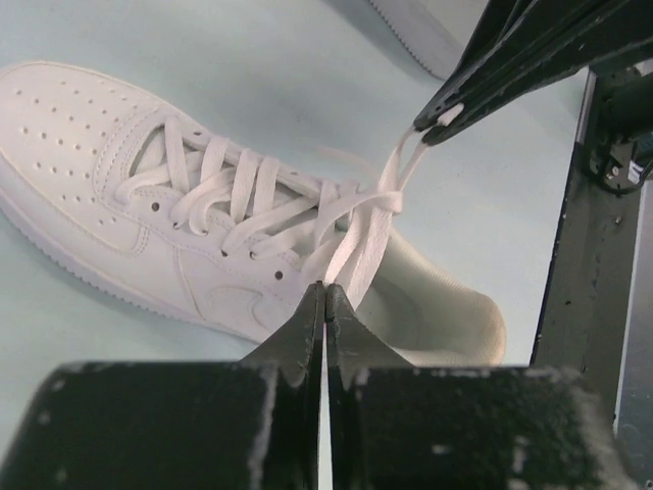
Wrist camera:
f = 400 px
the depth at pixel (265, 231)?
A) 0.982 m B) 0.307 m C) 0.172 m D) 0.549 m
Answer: C
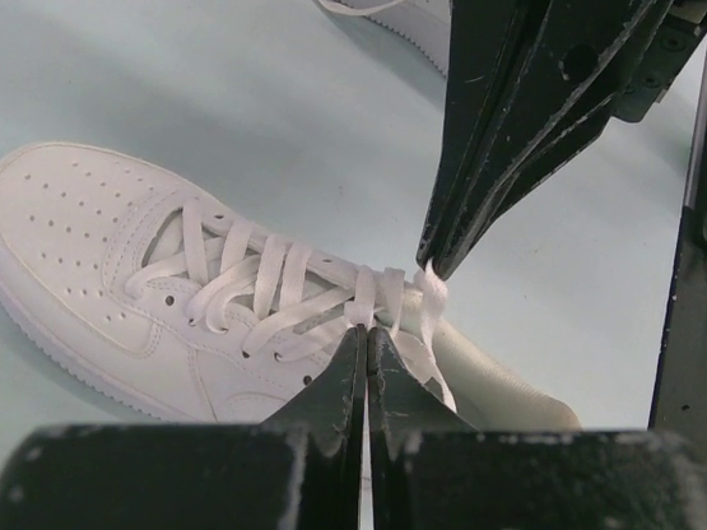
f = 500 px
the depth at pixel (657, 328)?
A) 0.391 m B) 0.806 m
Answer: A
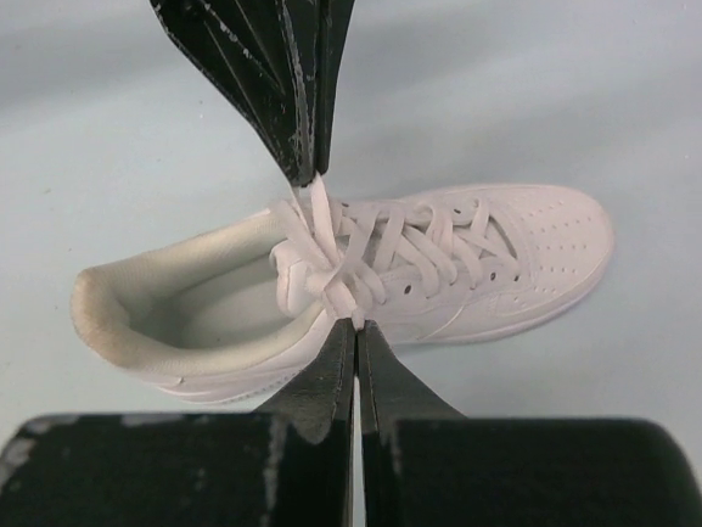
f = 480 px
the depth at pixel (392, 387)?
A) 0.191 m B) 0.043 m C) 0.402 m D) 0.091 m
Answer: D
